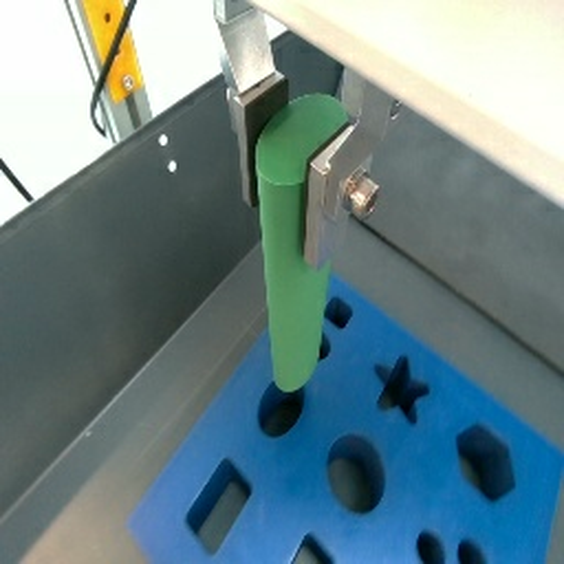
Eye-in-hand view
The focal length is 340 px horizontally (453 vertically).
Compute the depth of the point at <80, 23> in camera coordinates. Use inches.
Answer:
10.8 inches
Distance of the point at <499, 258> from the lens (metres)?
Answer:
0.358 metres
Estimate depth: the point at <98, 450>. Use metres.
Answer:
0.304 metres
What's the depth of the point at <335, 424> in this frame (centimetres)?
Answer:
26.6 centimetres
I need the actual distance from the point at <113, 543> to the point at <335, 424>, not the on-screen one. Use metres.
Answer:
0.191 metres
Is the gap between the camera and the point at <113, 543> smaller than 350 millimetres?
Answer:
yes
